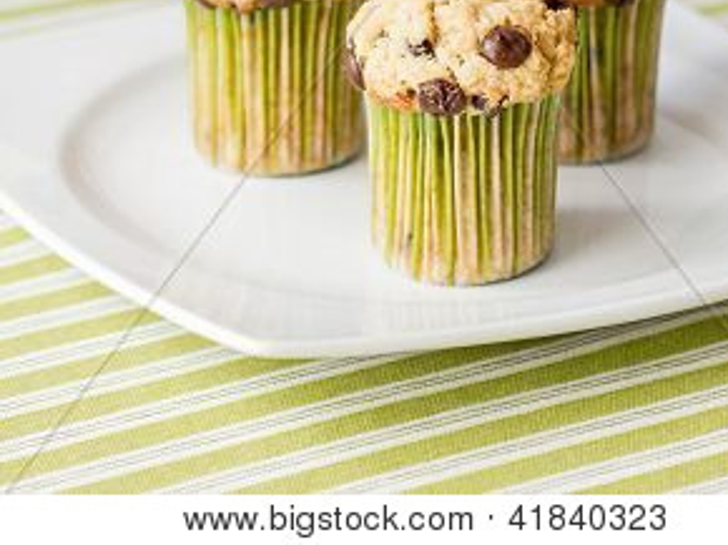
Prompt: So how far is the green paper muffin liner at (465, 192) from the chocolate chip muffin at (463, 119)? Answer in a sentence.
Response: Going straight from the green paper muffin liner at (465, 192) to the chocolate chip muffin at (463, 119) covers 0.6 inches.

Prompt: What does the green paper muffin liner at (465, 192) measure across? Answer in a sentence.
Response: The span of the green paper muffin liner at (465, 192) from edge to edge is 1.6 inches.

